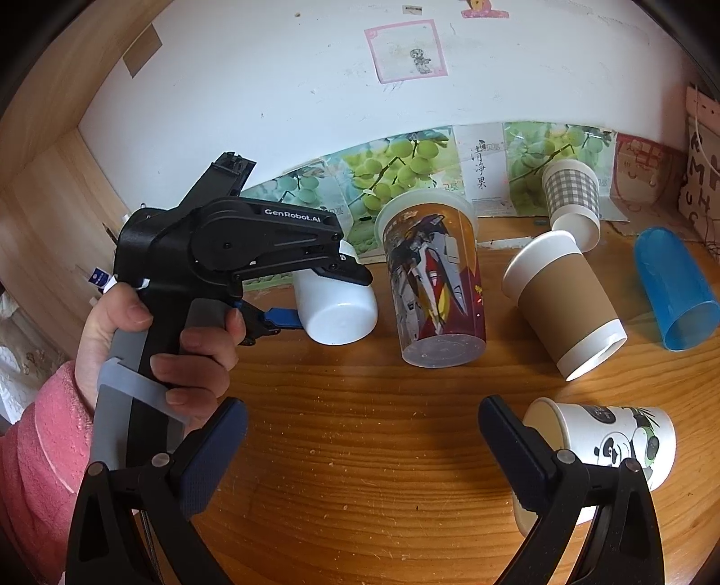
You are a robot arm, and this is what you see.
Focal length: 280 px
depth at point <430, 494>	14.2 centimetres
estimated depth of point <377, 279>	27.7 centimetres
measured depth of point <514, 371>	17.3 centimetres
